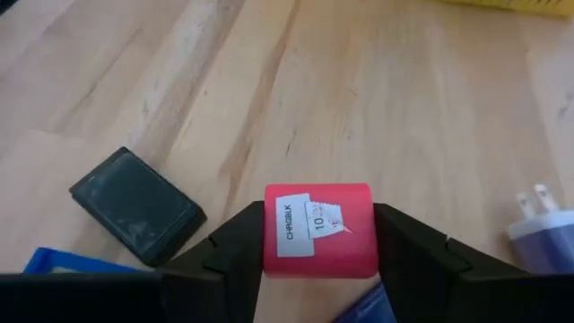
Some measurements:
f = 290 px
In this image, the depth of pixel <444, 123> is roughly 19.1 centimetres.
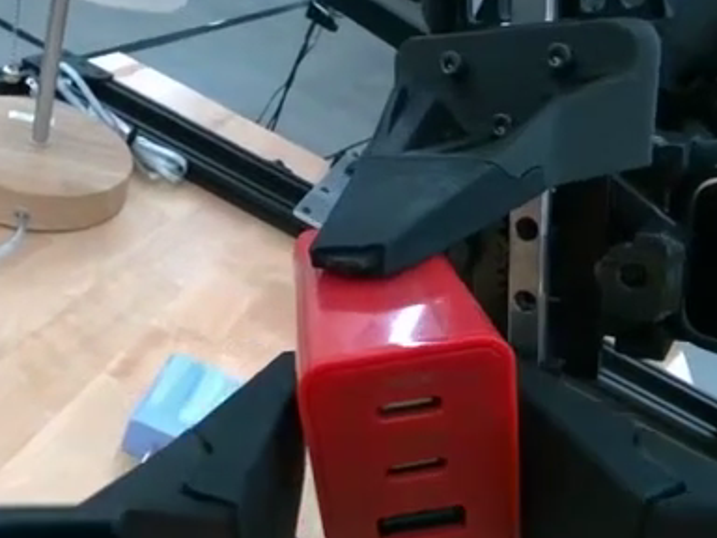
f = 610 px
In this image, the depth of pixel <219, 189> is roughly 54.7 centimetres.
